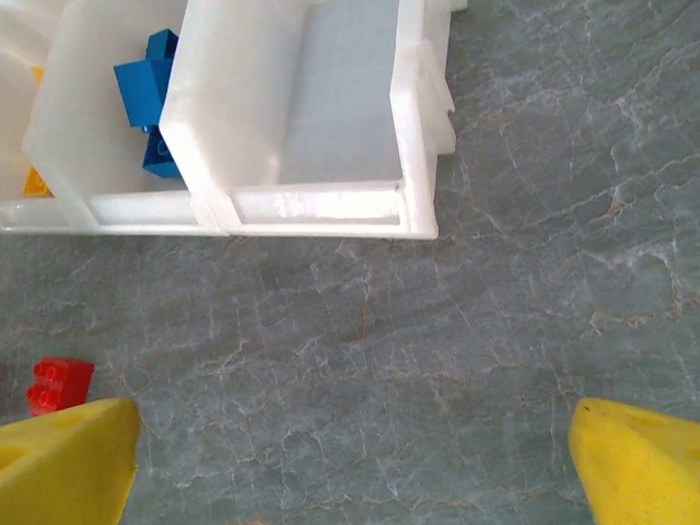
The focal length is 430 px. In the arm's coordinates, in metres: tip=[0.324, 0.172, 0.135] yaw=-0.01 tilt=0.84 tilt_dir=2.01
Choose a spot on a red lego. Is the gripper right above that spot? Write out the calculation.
Red lego: at (61, 383)
Where the gripper would land: (468, 401)
Offset right in the image ≈ -0.266 m
Offset up in the image ≈ 0.007 m
Image right, in the arm's axes = (cos(yaw), sin(yaw)) = (cos(-0.01), sin(-0.01)) = (1.000, -0.010)
Image up, in the arm's axes = (-sin(yaw), cos(yaw)) = (0.010, 1.000)
Move = offset right × image right + offset up × image up = -0.266 × (1.000, -0.010) + 0.007 × (0.010, 1.000) = (-0.266, 0.010) m
Goal = tip + move = (0.324, 0.172) + (-0.266, 0.010) = (0.058, 0.182) m
Distance to move = √((-0.266)² + 0.010²) = 0.266 m
Lined up (within 0.02 m)? 0.266 ≥ 0.02, so no
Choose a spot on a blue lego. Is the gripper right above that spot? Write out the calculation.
Blue lego: at (144, 79)
Where the gripper would land: (468, 401)
Offset right in the image ≈ -0.180 m
Offset up in the image ≈ 0.197 m
Image right, in the arm's axes = (cos(yaw), sin(yaw)) = (cos(-0.01), sin(-0.01)) = (1.000, -0.010)
Image up, in the arm's axes = (-sin(yaw), cos(yaw)) = (0.010, 1.000)
Move = offset right × image right + offset up × image up = -0.180 × (1.000, -0.010) + 0.197 × (0.010, 1.000) = (-0.178, 0.199) m
Goal = tip + move = (0.324, 0.172) + (-0.178, 0.199) = (0.146, 0.371) m
Distance to move = √((-0.178)² + 0.199²) = 0.267 m
Lined up (within 0.02 m)? 0.267 ≥ 0.02, so no
